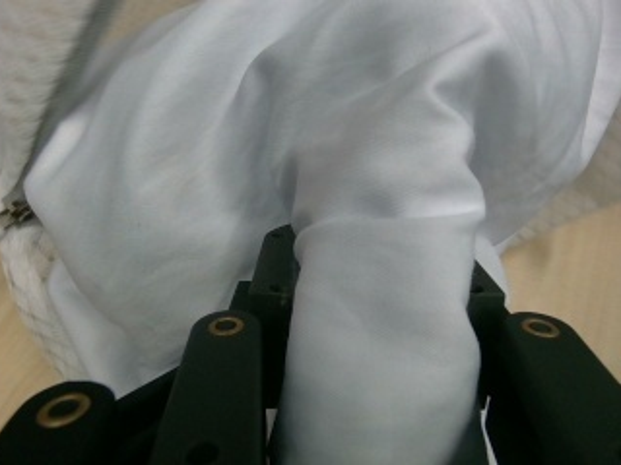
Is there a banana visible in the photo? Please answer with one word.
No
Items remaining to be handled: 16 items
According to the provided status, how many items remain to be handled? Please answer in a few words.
16 items
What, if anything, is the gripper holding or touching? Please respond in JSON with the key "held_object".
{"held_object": "white fabric"}
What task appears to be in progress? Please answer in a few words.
Picking up or handling fabric
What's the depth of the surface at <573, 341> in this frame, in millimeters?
Approx. 67 millimetres.
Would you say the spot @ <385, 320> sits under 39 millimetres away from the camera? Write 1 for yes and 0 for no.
0
